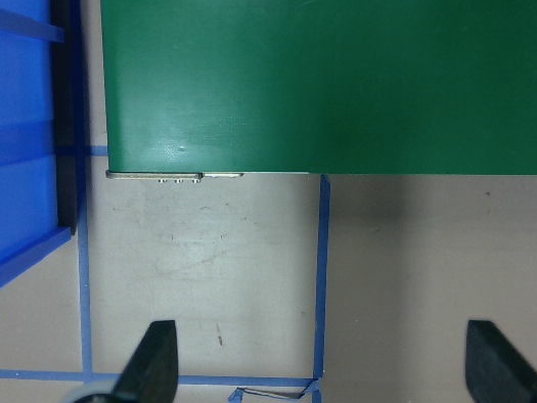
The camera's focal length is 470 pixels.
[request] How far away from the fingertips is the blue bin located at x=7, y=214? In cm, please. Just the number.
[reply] 32.0
